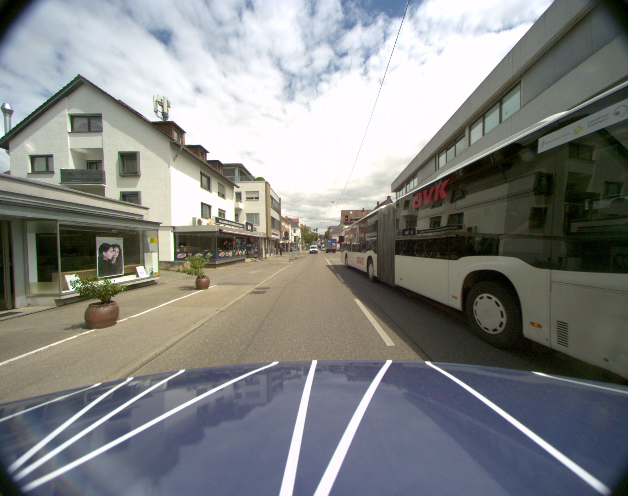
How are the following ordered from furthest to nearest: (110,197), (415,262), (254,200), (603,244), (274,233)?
(274,233), (254,200), (110,197), (415,262), (603,244)

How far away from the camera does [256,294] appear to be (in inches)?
319

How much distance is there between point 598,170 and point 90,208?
428 inches

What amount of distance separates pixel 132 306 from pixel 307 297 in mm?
5013

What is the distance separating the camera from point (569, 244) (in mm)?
2223

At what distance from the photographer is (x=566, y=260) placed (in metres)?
2.35

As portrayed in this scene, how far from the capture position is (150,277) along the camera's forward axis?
8.51m

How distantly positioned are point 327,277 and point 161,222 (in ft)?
39.4

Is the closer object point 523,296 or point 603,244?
point 603,244

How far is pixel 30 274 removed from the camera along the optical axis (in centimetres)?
552

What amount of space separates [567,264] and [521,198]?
3.08 meters

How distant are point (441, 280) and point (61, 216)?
353 inches

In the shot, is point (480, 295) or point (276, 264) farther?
point (276, 264)

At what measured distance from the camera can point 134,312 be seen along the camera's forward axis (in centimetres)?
570

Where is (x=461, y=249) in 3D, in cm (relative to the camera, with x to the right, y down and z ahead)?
(324, -2, 489)

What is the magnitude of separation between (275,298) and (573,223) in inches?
266

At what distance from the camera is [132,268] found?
8.39 m

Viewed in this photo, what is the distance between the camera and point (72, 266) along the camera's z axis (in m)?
8.46

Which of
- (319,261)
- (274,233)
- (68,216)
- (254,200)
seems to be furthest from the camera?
(274,233)

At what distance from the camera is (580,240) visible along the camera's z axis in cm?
217

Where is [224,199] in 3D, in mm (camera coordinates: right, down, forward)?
(-9810, -5491, 23834)

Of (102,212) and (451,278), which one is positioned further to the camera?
(102,212)

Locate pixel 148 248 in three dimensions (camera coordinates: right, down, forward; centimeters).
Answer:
(-669, -7, 885)
